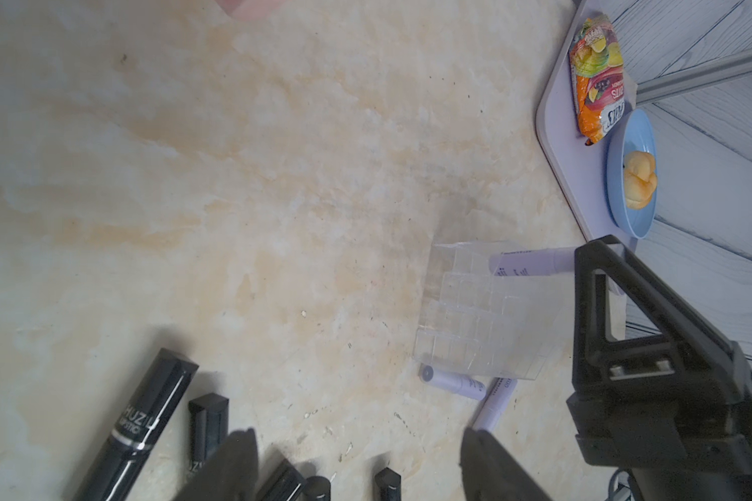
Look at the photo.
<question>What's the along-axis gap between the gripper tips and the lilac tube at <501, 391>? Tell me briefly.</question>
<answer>189 millimeters ahead.</answer>
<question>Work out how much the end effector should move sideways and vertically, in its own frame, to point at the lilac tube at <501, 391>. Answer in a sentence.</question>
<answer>It's 157 millimeters to the right and 196 millimeters down.</answer>
